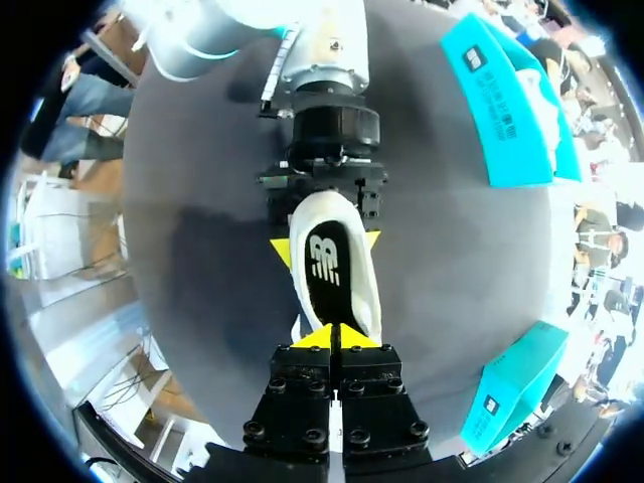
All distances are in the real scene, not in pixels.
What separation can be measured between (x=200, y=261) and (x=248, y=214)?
0.307 ft

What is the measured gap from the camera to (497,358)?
361mm

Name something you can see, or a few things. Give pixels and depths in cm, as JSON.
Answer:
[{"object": "black insole", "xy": [324, 264], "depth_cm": 23.4}]

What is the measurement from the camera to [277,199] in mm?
200

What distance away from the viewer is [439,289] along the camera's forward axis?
30.7cm

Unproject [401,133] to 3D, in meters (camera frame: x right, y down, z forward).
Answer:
(0.097, -0.170, 0.272)

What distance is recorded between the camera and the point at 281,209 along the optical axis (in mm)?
202

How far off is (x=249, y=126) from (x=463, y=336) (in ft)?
1.66

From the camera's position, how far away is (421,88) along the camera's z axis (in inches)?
10.60

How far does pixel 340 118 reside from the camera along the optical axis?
12.2 cm

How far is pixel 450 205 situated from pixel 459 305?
17.4 cm

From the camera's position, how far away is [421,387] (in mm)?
331

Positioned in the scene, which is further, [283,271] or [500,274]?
[500,274]

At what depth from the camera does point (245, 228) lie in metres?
0.25

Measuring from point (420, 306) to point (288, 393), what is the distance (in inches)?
11.28

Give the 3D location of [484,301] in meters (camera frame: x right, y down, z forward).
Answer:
(0.290, 0.106, 0.332)

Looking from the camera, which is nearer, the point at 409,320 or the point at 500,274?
the point at 409,320

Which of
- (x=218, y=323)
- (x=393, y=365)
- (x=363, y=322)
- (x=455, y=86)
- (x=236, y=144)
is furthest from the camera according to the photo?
(x=455, y=86)
